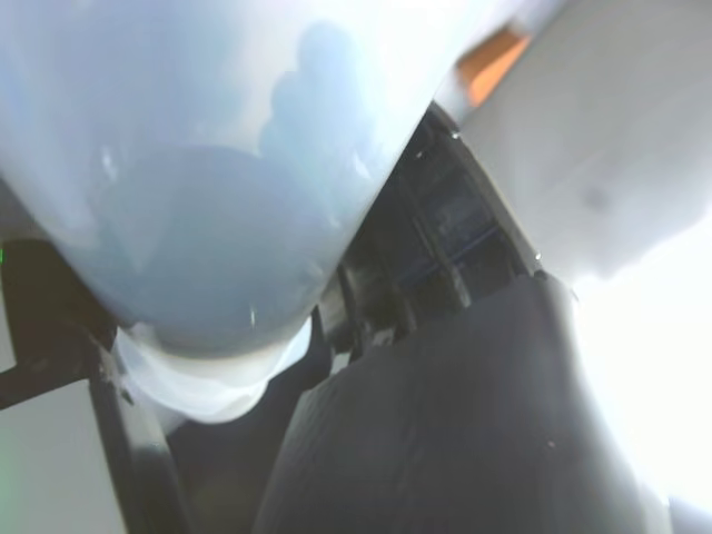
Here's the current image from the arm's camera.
how far is it pixel x=648, y=259 to pixel x=635, y=169
(in inches)
4.4in
how far is it pixel x=480, y=106 to pixel x=594, y=117
(in inches)
4.4in
how far is it pixel x=686, y=165 to pixel x=632, y=324
(in inches)
8.2in
